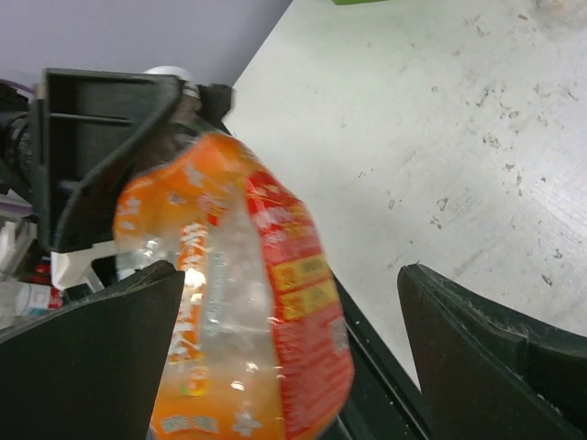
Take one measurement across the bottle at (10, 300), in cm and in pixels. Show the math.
True span ≈ 7.0 cm
Endpoints: (10, 281), (10, 315)
Span in pixels = 315 - 281 = 34 px
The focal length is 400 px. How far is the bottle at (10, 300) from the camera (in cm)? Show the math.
Distance from the camera = focal length * true span / span in pixels = 400 * 7.0 / 34 = 82.4 cm
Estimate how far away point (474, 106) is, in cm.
42.4
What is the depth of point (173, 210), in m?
0.205
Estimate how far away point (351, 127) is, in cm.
52.8
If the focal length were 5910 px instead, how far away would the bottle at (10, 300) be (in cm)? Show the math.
Distance from the camera = focal length * true span / span in pixels = 5910 * 7.0 / 34 = 1216.8 cm
